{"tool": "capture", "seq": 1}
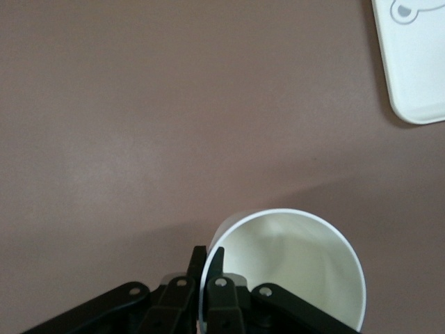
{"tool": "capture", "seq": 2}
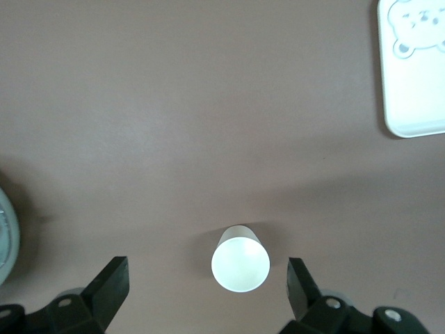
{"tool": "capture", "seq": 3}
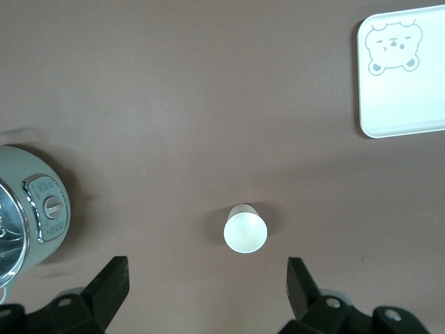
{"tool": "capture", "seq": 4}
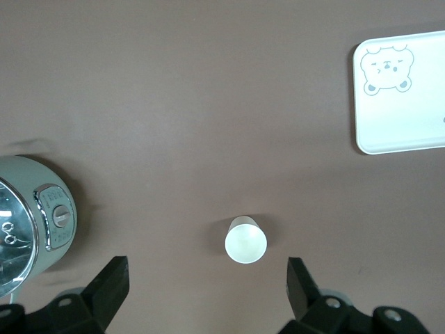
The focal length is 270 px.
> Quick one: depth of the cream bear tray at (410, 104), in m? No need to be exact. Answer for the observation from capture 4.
About 0.53 m.
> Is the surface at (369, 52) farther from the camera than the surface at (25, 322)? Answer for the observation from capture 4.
Yes.
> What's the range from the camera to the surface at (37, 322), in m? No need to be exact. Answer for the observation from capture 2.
About 0.10 m.
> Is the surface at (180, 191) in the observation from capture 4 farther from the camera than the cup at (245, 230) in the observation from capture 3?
Yes.
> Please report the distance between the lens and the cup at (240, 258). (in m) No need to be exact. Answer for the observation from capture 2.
About 0.35 m.
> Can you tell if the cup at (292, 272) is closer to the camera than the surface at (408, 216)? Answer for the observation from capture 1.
Yes.
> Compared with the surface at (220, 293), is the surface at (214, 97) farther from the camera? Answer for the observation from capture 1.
Yes.
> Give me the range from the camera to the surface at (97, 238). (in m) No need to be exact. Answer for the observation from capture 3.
About 0.57 m.
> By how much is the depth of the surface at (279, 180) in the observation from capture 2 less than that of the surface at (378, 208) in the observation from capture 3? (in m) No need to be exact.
0.13 m.
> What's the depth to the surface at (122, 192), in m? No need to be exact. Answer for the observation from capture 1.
About 0.31 m.
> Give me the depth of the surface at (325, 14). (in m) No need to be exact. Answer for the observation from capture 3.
About 0.49 m.
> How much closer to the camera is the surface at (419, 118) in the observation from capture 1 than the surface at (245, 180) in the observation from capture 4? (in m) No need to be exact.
0.26 m.
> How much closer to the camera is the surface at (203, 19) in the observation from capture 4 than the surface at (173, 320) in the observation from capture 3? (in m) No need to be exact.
0.08 m.
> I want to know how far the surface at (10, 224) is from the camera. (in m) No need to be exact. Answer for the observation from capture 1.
About 0.31 m.
